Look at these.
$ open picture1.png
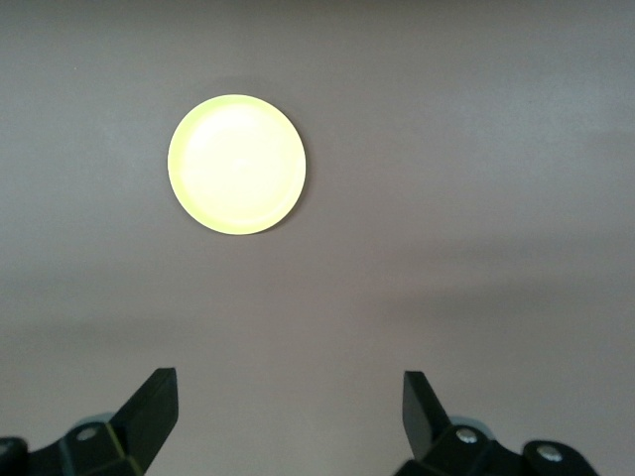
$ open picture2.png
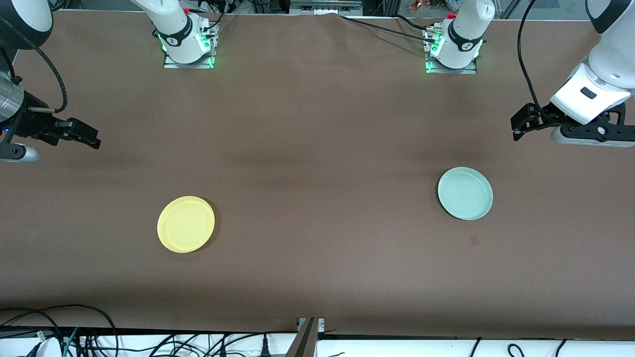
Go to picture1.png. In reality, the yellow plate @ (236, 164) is 189mm wide.
